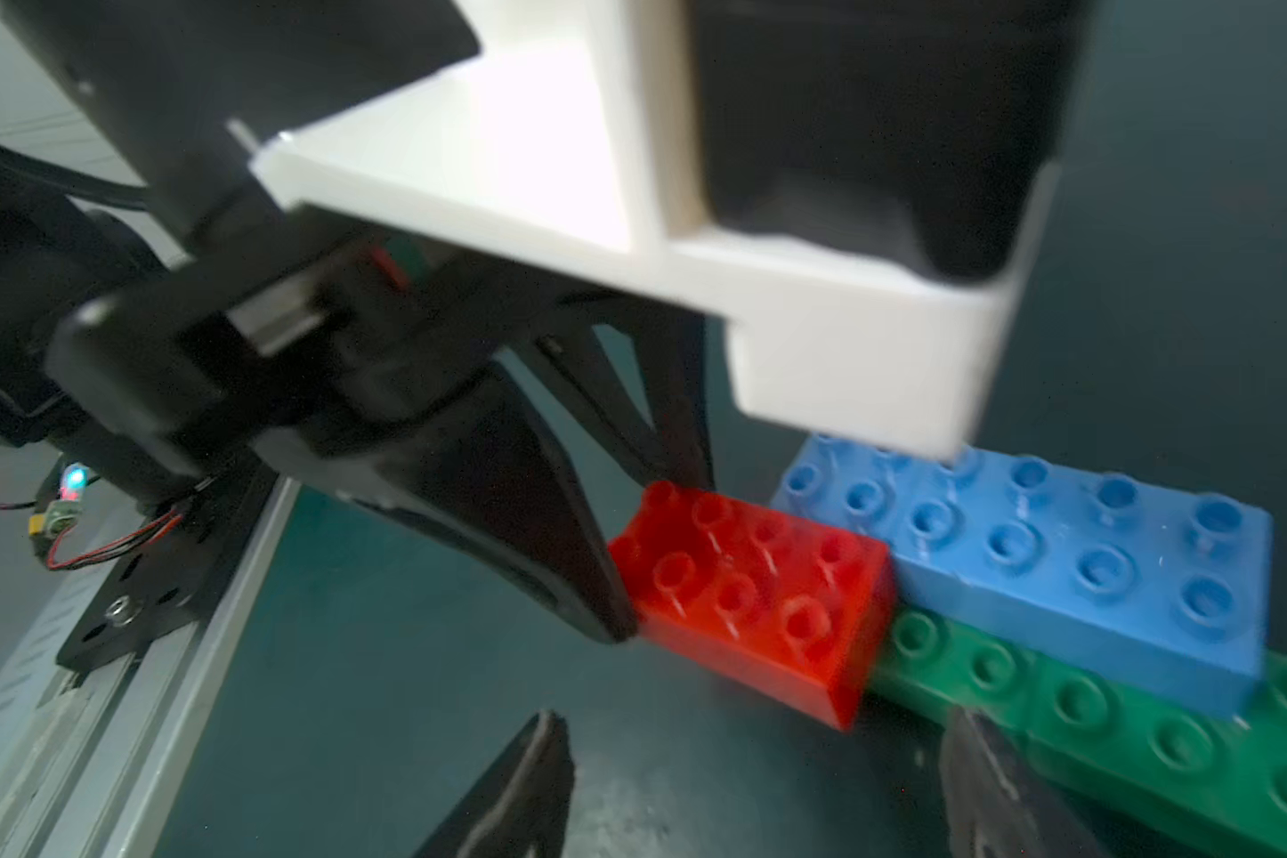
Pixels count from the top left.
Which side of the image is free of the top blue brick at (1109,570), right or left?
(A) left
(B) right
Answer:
A
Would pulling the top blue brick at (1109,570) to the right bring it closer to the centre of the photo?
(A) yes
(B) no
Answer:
B
